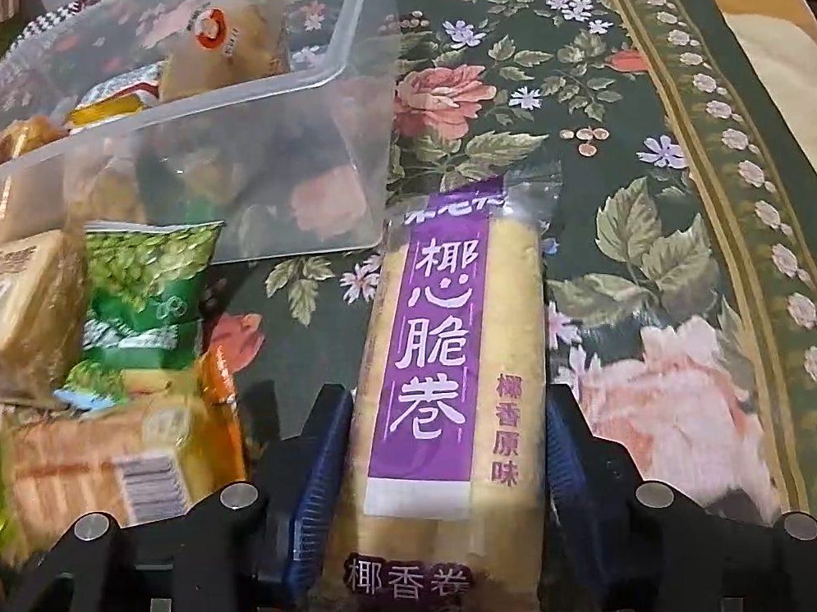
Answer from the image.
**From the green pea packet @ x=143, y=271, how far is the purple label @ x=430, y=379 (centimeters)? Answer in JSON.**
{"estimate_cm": 10.3}

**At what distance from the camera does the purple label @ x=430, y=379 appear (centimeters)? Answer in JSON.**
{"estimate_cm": 10.7}

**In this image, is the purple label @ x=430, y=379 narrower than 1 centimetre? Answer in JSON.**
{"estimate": false}

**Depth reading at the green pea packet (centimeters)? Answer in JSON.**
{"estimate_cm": 14.3}

